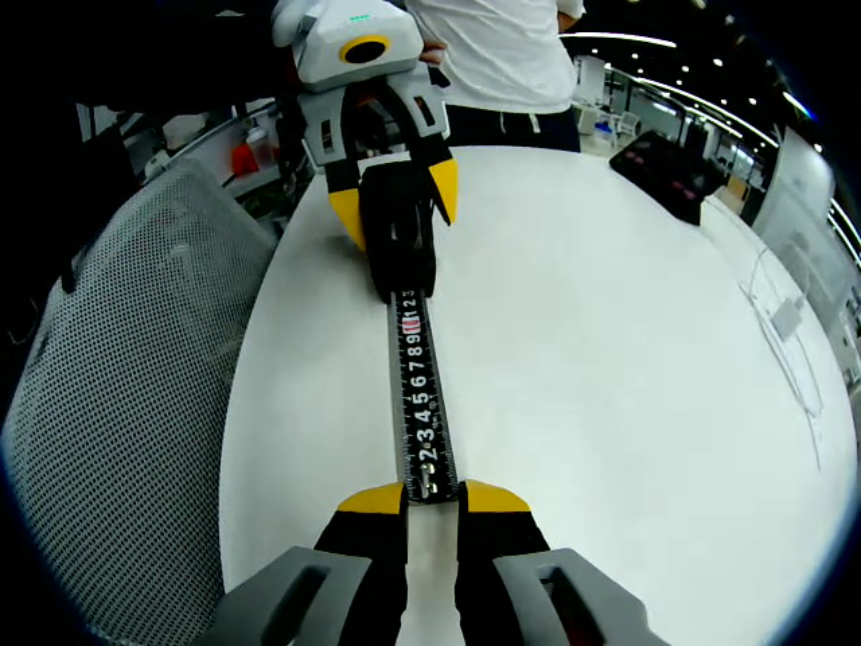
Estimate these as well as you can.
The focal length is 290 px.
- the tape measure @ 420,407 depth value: 14.3 cm
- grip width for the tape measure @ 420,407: 2.5 cm
